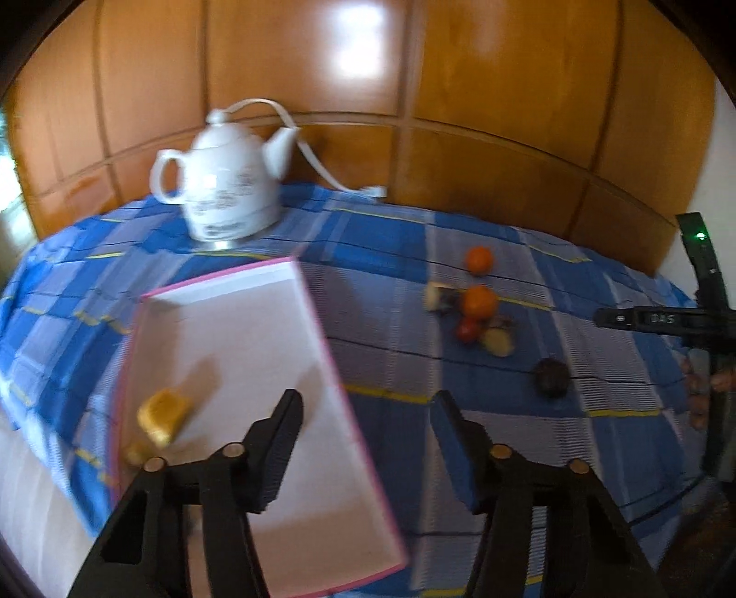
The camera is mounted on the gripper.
### Which has the larger depth value, the pink-rimmed tray at x=268, y=345 or the spot at x=493, y=487?
the pink-rimmed tray at x=268, y=345

### Estimate the distance between the camera and the dark round fruit at x=551, y=376.
~219 mm

### How far off is the spot at x=224, y=465 from whoever took this picture?
~64 mm

### How far back from the lens is the white kettle at x=230, y=193?
~304 mm

